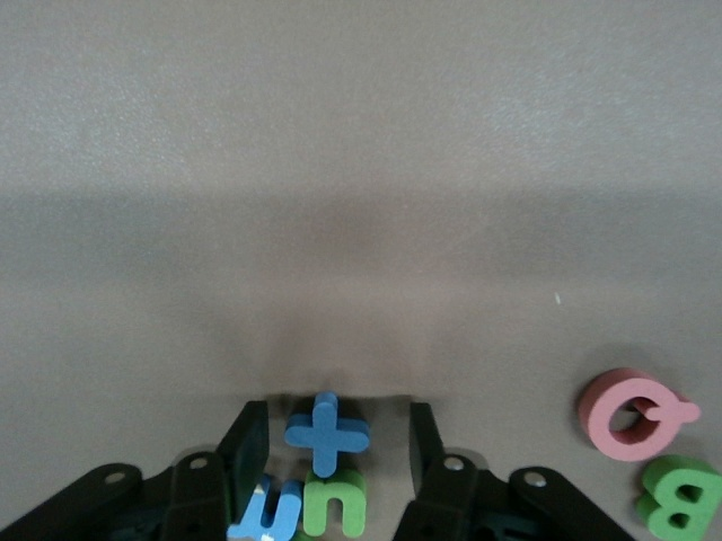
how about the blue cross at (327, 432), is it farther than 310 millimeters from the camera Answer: nope
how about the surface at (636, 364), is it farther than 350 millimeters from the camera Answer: nope
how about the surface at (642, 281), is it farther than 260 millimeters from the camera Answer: nope
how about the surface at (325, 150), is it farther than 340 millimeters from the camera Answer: nope
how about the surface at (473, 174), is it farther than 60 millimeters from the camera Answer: yep
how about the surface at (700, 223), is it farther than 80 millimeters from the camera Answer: yep
